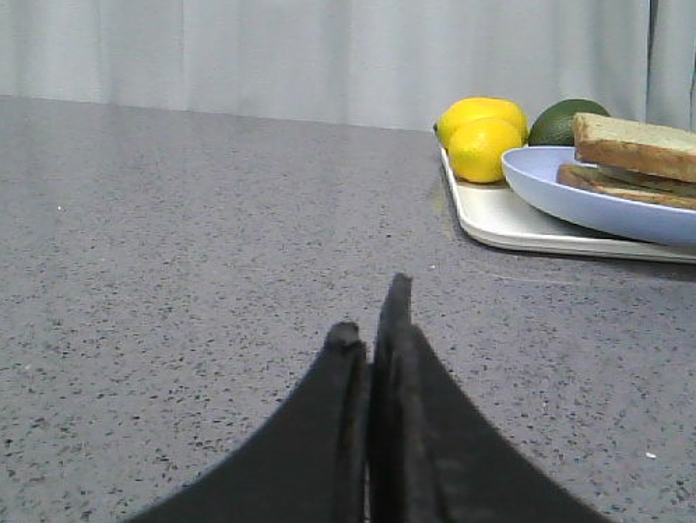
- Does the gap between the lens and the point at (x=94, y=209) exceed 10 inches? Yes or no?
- Yes
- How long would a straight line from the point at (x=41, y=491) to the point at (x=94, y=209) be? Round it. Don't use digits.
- Eleven inches
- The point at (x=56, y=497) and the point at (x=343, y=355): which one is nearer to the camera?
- The point at (x=343, y=355)
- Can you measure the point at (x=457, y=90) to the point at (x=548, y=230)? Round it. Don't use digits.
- Thirteen inches
